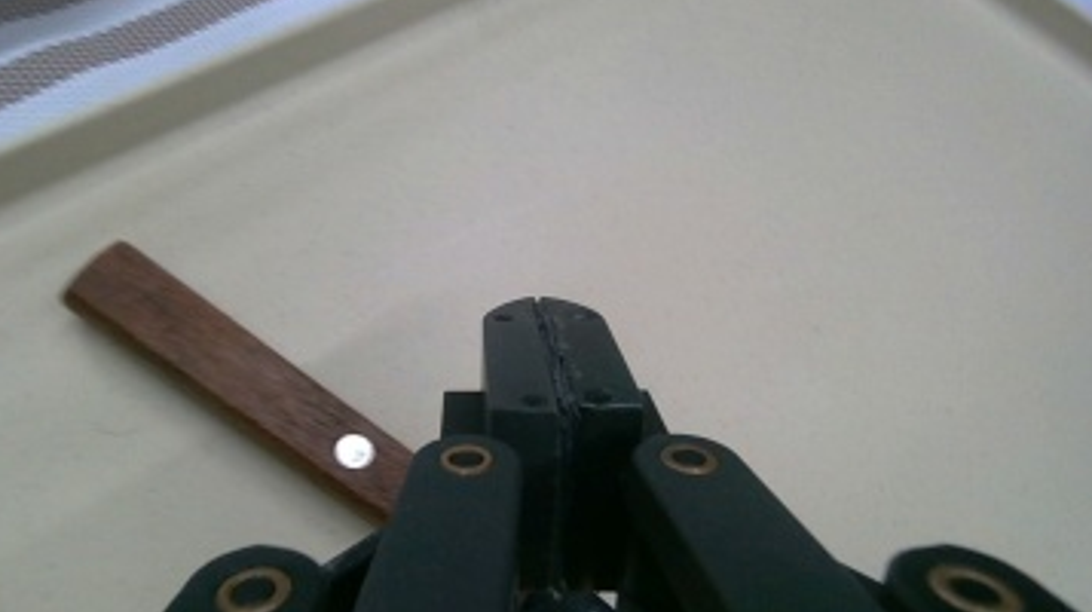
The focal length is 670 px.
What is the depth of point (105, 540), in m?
0.111
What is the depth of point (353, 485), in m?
0.116
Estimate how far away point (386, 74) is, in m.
0.168
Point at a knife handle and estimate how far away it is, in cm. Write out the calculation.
Location: (123, 292)
Opposite edges: (224, 406), (265, 346)
Size in the image = sqrt((265 - 224)^2 + (406 - 346)^2) = 73 px
Real size: about 1.3 cm
Distance from the camera = focal length * real size / size in the image = 670 * 1.3 / 73 = 11.9 cm
